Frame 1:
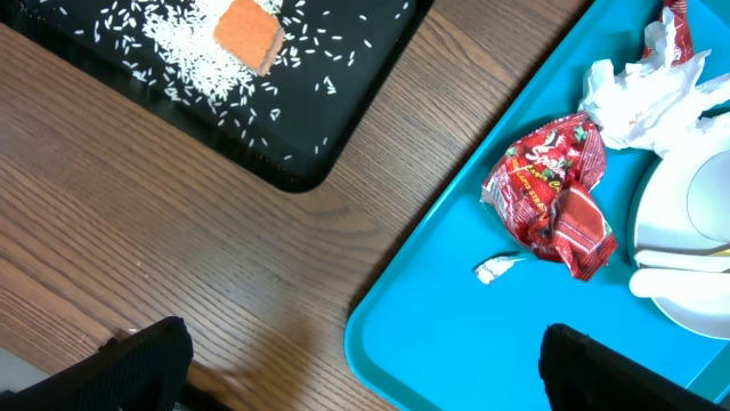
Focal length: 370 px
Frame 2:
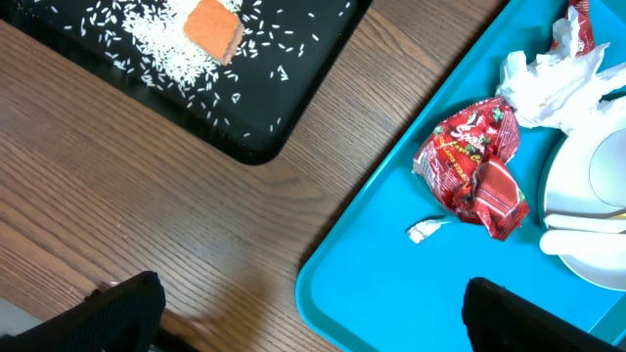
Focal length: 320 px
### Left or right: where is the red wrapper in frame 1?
right

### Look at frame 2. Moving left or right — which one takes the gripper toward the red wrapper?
right

